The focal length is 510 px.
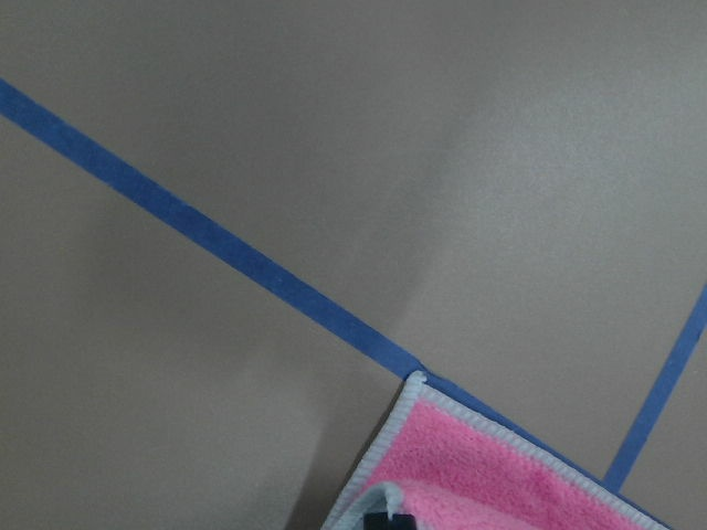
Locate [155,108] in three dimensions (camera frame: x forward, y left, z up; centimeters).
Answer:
(18.6, 7.2, 5.8)

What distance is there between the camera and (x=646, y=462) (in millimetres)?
225

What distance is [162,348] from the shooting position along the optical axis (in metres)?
0.187

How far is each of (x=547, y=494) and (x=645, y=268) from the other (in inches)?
4.17

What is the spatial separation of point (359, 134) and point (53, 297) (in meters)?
0.126

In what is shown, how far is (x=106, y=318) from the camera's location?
0.183 m

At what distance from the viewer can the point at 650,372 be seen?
0.225m

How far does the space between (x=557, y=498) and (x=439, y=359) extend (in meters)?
0.078

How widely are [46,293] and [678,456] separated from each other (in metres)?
0.269

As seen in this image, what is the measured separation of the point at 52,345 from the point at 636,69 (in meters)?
0.261

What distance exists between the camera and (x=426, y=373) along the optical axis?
0.206 meters

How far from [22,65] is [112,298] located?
0.285 ft

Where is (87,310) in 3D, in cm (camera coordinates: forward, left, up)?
(18.2, 9.4, -1.6)

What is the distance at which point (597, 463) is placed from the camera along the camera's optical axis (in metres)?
0.221

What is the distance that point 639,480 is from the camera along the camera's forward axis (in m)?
0.224

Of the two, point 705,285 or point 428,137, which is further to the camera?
point 705,285

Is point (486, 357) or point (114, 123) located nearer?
point (114, 123)

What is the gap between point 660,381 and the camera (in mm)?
226

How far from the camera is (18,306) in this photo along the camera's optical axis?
178 millimetres

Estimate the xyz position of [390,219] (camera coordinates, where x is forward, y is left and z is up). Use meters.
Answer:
(0.203, -0.015, 0.019)

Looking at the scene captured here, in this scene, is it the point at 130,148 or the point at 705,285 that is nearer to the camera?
the point at 130,148
